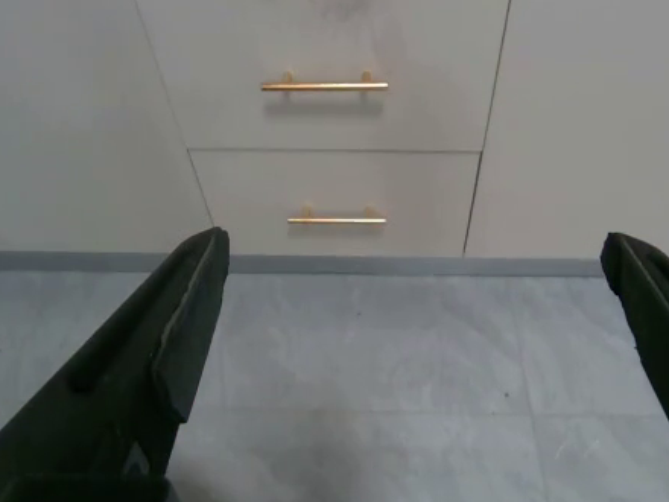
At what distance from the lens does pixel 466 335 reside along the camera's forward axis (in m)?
0.866

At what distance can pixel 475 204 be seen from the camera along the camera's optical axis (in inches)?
32.37

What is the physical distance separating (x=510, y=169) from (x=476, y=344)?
308 mm

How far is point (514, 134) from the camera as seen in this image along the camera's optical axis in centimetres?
71.6

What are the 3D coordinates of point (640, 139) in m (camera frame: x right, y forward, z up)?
(0.452, 0.691, 0.166)

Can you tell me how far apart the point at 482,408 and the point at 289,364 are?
13.09 inches

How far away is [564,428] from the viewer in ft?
2.465

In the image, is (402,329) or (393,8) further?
(402,329)

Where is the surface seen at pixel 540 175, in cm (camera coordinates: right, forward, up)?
(32.8, 76.2, 12.0)

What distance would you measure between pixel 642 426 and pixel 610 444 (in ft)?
0.215

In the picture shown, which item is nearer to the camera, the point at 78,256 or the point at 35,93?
the point at 35,93

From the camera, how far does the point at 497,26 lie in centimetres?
60.0

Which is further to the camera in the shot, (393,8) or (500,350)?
(500,350)

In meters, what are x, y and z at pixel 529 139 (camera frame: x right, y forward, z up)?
(0.292, 0.718, 0.167)

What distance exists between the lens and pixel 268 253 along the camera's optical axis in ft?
3.148

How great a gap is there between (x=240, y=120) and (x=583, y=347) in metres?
0.677

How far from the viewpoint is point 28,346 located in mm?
942

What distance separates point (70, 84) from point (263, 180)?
28.8 centimetres

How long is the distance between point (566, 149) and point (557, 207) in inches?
4.81

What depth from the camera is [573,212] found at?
0.818 metres

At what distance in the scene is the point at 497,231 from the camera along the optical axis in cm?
86.6
